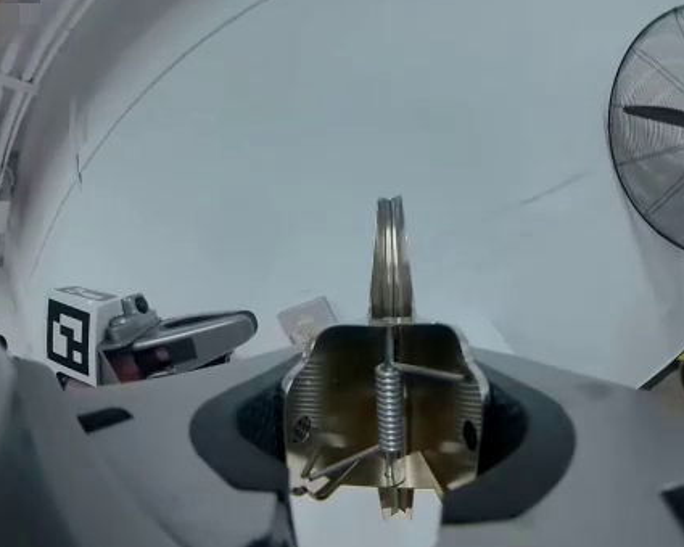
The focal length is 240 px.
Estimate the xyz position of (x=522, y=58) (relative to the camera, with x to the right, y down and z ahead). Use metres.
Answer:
(0.545, -0.655, 0.440)

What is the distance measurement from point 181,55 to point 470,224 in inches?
52.76

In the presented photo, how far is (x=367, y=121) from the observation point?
623mm

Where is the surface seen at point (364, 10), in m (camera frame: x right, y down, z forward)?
(0.038, -0.858, 0.521)

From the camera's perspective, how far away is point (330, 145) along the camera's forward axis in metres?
0.667

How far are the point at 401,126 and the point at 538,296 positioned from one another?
68.1 cm

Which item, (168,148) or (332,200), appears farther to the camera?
(168,148)

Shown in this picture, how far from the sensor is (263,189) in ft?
2.476

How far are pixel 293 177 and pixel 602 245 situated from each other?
104.0 cm

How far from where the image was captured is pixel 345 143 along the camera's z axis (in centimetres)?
65.6

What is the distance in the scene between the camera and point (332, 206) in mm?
716

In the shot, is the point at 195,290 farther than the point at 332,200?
Yes

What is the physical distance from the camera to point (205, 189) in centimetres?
81.0

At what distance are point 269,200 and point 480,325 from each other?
0.776 meters

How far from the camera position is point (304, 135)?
679mm

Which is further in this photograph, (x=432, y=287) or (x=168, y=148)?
(x=168, y=148)

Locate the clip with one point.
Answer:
(380, 444)

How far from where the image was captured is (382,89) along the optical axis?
586 mm
